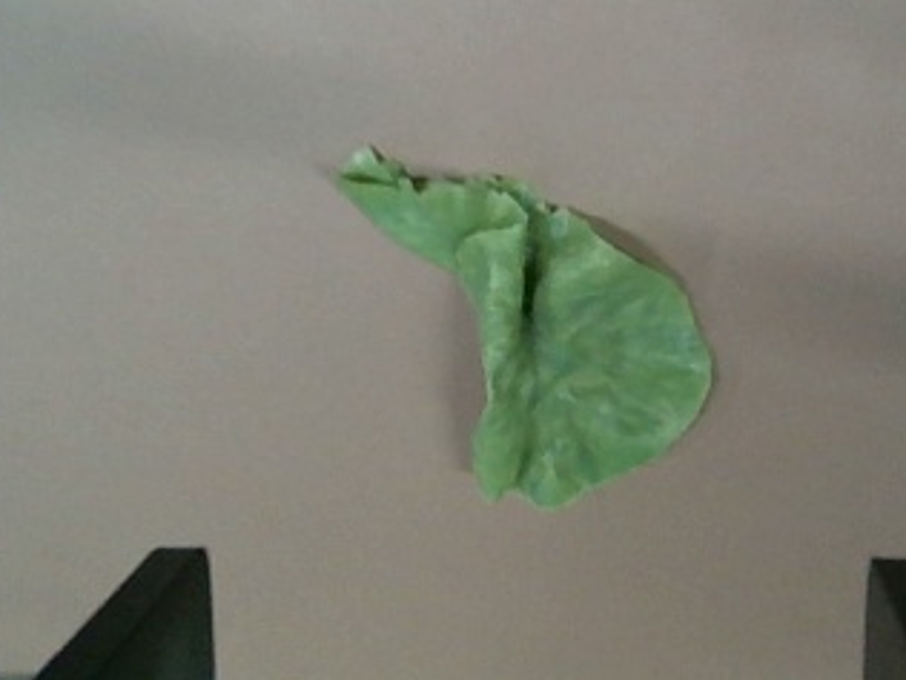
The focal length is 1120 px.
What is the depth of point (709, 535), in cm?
41.2
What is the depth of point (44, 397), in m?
0.415
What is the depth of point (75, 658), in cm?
12.5
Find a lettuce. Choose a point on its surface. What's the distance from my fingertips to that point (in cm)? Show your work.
Where the fingertips would meet: pixel (541, 613), depth ≈ 16.4 cm
Lettuce: pixel (569, 340), depth ≈ 38.7 cm
Forward = object depth - fingertip depth = 38.7 - 16.4 = 22.3 cm
Right of the fingertips ≈ -0.4 cm
Down from the fingertips ≈ -1.1 cm
Total distance = √(forward² + right² + down²) = √(22.3² + (-0.4)² + (-1.1)²) = 22.3 cm
